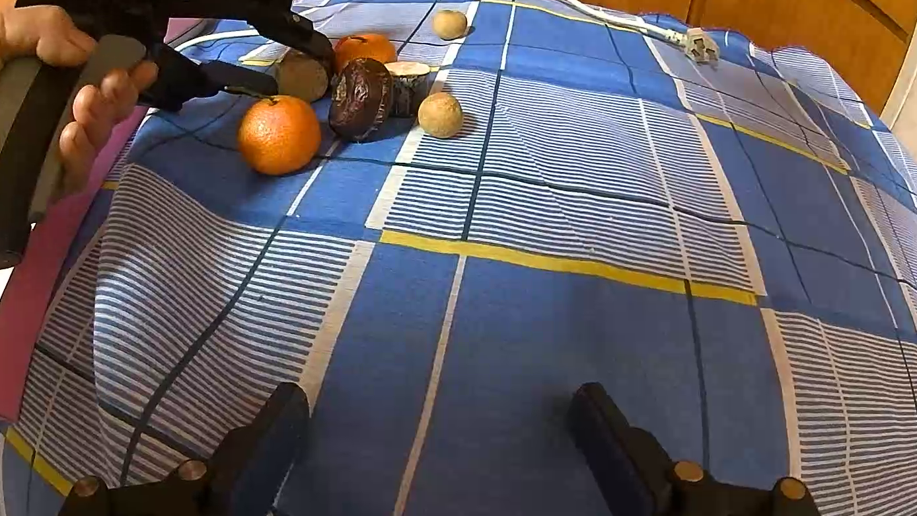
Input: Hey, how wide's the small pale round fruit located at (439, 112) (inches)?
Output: 0.8
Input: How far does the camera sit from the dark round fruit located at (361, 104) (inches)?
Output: 7.0
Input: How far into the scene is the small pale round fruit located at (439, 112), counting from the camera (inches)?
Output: 7.2
